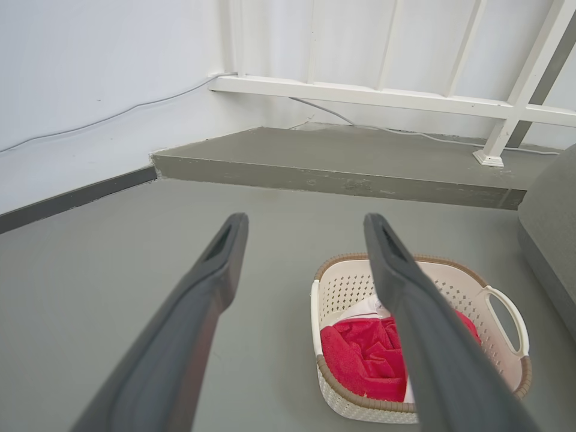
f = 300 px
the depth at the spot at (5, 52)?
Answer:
515 millimetres
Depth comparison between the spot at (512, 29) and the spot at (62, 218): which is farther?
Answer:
the spot at (512, 29)
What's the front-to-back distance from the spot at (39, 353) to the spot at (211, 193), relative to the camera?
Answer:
339 millimetres
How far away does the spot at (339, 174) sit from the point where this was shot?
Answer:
805 millimetres
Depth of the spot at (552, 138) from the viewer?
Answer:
979 millimetres
